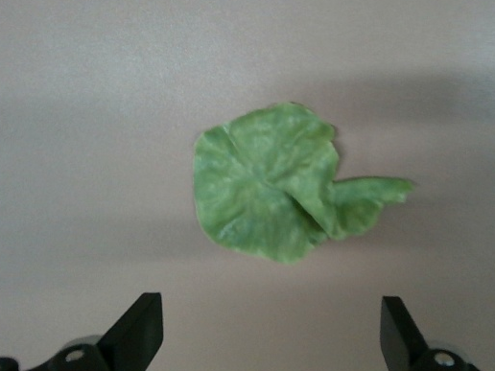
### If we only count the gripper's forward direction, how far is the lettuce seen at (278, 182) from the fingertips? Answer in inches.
3.6in.

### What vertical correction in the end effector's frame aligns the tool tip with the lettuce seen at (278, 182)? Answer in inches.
Up: 1.9in.

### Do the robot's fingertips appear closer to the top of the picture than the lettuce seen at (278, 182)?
No.

